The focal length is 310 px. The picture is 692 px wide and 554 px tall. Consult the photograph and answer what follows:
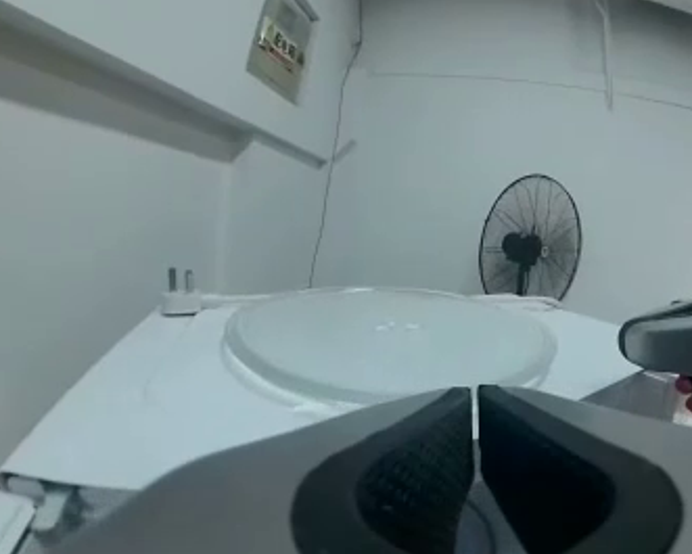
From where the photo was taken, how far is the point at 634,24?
1093mm

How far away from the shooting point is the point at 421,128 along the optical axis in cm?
177.3

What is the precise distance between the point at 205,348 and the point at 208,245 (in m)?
1.300

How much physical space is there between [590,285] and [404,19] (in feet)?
7.145

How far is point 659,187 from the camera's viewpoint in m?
1.248

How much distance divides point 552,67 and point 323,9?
58.02 inches

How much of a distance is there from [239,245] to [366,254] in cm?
75.5

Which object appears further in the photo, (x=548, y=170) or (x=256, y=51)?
(x=548, y=170)

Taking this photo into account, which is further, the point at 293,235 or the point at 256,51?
the point at 293,235

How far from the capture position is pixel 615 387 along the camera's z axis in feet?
0.511

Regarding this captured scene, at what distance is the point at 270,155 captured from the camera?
1562mm

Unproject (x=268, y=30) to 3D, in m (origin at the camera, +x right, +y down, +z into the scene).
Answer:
(-0.435, -1.082, 1.251)

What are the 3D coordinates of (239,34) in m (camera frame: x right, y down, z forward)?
(-0.492, -0.911, 1.086)

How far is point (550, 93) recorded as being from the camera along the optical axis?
144.1 cm

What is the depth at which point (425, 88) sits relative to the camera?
1.735 metres

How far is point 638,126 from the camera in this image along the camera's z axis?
1.243 m

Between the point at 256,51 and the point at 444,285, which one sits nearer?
the point at 256,51

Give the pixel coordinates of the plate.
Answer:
(389, 341)
